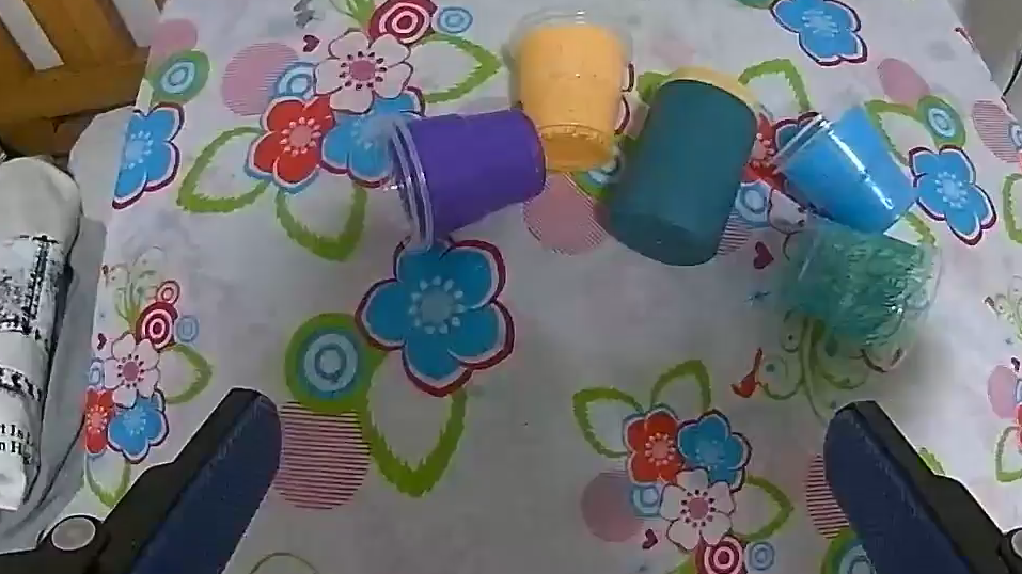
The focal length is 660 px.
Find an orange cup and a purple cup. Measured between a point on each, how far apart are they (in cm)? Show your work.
Orange cup: pixel (571, 94), depth ≈ 36.8 cm
Purple cup: pixel (472, 171), depth ≈ 33.6 cm
Difference across the image ≈ 6.9 cm
Depth difference = 36.8 - 33.6 = 3.2 cm
Distance = sqrt(difference across the image^2 + depth difference^2) = sqrt(6.9^2 + 3.2^2) = 7.6 cm
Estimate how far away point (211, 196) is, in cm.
38.0
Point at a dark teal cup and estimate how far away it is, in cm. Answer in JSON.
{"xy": [680, 174], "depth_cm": 35.1}
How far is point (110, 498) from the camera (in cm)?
28.1
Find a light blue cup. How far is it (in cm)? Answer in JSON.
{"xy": [846, 169], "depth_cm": 36.1}
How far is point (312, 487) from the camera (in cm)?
30.2
